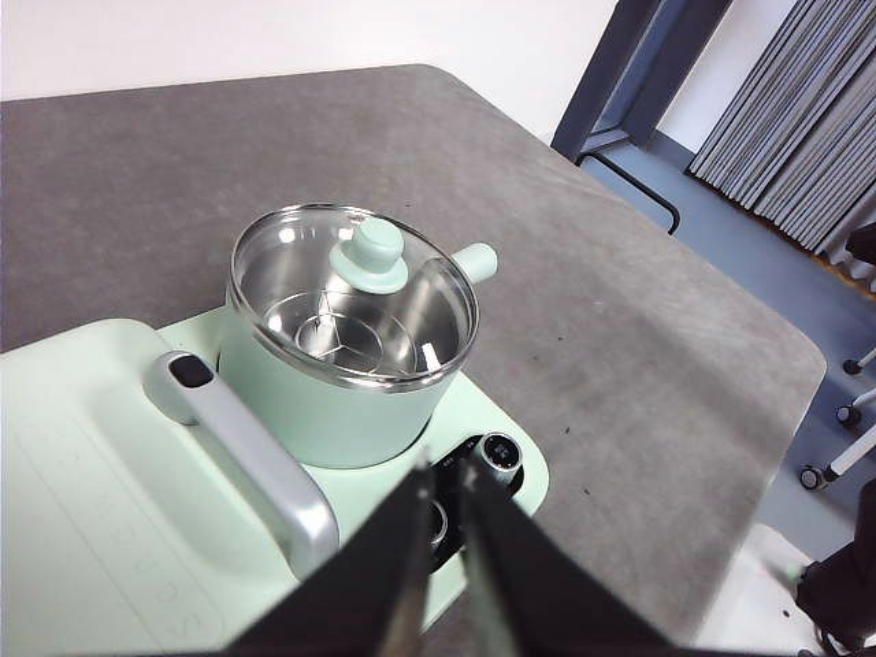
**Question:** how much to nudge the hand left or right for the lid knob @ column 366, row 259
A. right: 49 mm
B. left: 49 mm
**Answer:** B.

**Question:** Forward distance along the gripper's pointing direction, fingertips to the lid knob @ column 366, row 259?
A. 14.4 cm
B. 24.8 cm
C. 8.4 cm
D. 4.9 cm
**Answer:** B.

